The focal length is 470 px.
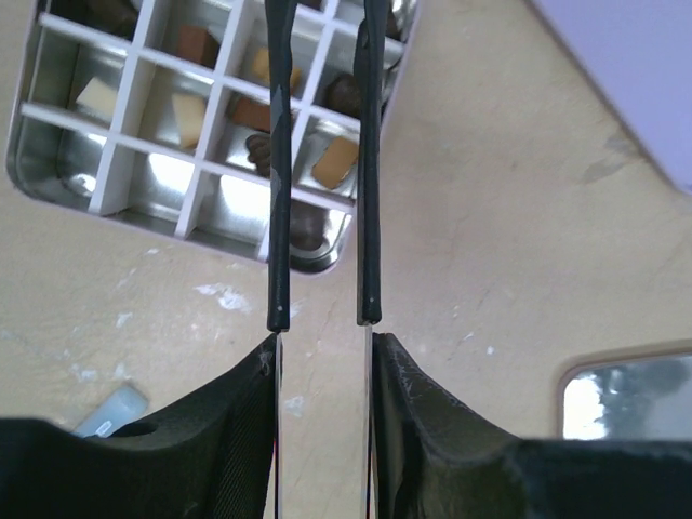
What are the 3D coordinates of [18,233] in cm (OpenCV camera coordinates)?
(-20.9, -1.7, 30.1)

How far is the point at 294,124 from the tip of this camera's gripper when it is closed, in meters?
0.149

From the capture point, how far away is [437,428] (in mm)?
78

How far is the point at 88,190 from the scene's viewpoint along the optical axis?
295mm

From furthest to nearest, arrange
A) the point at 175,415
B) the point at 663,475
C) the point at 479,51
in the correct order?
the point at 479,51
the point at 175,415
the point at 663,475

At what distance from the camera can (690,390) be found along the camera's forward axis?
1.195 ft

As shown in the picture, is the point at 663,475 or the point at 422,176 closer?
the point at 663,475

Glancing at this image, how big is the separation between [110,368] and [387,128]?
251 millimetres

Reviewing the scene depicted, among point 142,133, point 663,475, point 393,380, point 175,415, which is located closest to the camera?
point 663,475

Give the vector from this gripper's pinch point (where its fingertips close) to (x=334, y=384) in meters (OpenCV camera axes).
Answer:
(-0.005, 0.065, 0.194)

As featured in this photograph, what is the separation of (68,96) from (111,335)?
15.4 centimetres

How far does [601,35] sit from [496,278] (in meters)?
0.178

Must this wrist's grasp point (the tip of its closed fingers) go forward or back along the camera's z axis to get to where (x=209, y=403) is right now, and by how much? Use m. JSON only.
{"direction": "back", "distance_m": 0.059}

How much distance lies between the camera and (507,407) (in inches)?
14.12

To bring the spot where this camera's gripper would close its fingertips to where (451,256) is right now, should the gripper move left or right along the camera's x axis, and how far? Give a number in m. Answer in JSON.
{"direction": "right", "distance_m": 0.078}

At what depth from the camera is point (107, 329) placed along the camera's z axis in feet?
1.046

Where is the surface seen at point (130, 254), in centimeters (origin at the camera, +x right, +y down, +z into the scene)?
(-14.2, -0.3, 31.0)

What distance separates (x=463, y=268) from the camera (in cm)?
33.2

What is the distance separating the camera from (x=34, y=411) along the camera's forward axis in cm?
32.6

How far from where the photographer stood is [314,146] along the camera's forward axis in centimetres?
29.3

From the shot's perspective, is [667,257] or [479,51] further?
[667,257]

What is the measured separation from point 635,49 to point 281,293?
0.320m

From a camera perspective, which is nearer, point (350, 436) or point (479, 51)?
point (479, 51)

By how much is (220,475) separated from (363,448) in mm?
304

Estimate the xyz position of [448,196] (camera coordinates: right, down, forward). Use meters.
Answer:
(0.071, -0.044, 0.321)

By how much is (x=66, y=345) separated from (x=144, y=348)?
0.051 metres

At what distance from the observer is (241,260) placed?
0.262m
